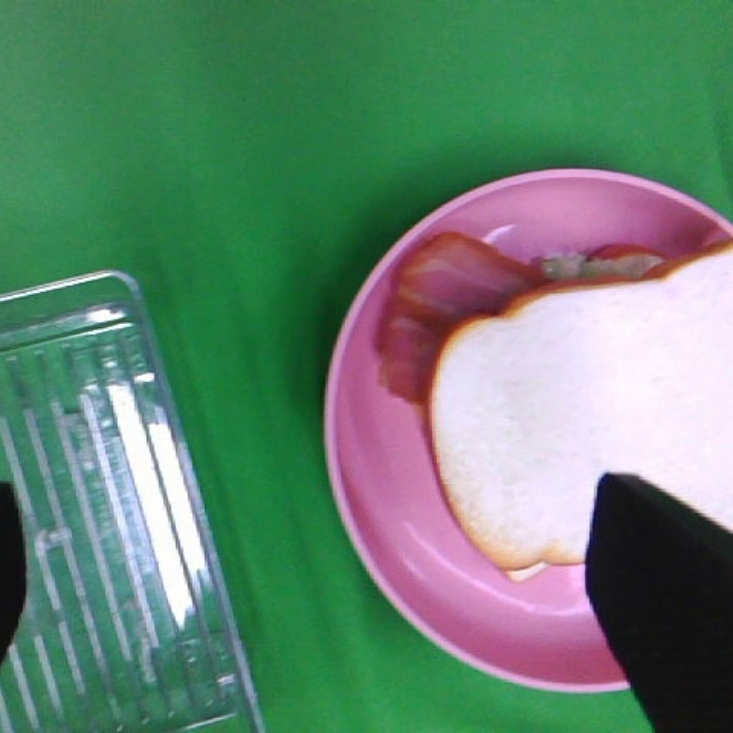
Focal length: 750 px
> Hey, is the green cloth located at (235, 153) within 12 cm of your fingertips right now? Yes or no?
no
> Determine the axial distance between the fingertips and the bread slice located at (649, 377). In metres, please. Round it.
roughly 0.15 m
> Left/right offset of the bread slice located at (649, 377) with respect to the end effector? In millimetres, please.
127 mm to the right
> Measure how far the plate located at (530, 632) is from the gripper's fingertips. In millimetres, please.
roughly 237 mm
